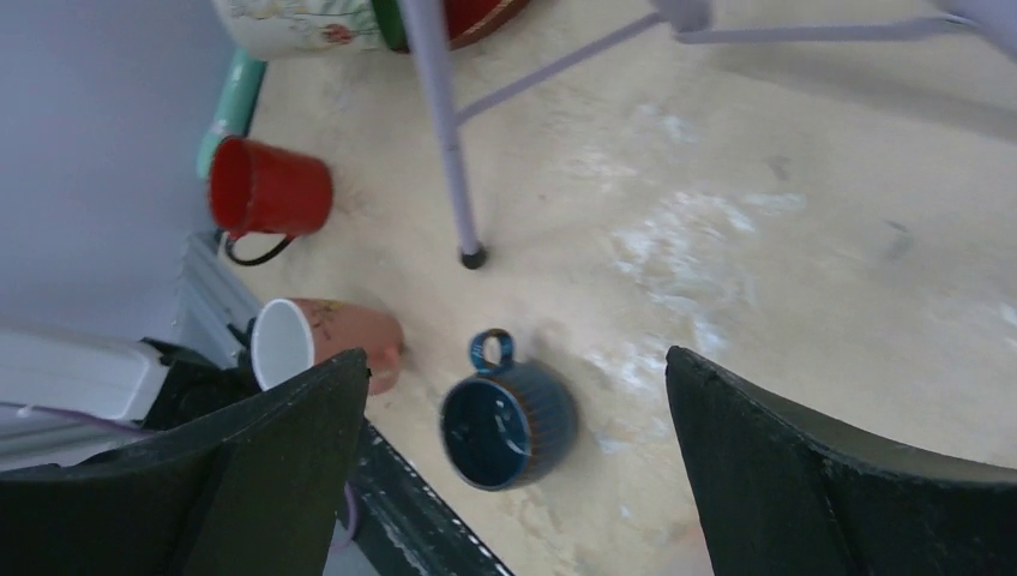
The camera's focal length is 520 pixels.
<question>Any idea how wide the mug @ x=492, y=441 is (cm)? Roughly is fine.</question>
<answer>About 8 cm across.</answer>
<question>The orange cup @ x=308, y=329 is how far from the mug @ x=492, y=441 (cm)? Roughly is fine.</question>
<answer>They're about 16 cm apart.</answer>
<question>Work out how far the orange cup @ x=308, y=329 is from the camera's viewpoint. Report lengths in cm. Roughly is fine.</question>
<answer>Roughly 38 cm.</answer>
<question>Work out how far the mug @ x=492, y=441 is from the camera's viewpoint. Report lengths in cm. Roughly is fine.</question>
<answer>It's 38 cm away.</answer>
